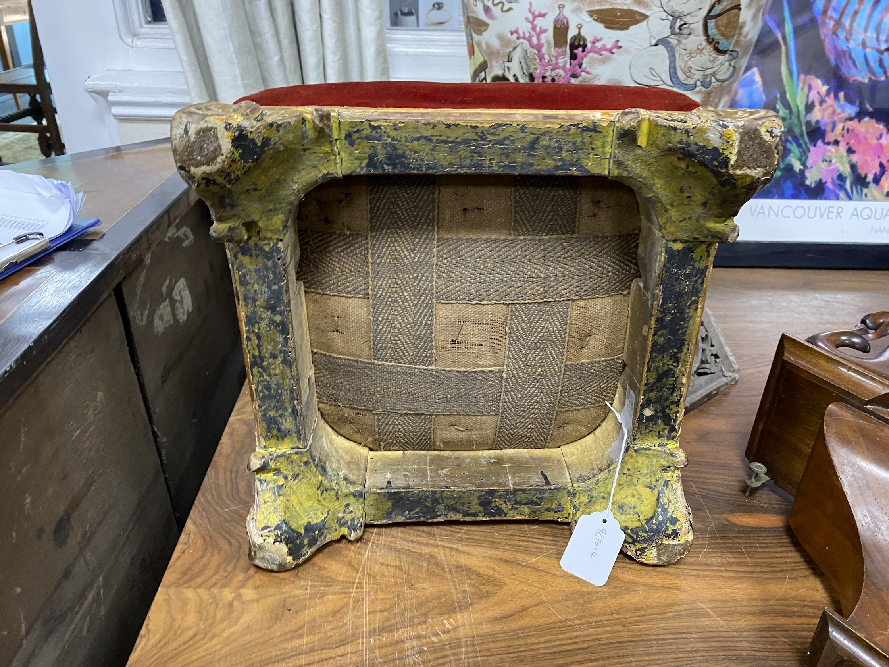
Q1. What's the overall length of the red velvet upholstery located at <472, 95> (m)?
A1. 0.261 m

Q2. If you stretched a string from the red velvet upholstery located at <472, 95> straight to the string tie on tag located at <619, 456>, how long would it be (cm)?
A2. 24.2 cm

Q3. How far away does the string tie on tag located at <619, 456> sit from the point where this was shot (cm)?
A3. 56.4 cm

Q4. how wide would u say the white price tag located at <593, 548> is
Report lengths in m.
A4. 0.031 m

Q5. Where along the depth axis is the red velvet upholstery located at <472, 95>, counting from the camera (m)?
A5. 0.514 m

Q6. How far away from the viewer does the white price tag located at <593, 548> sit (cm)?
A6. 55.9 cm

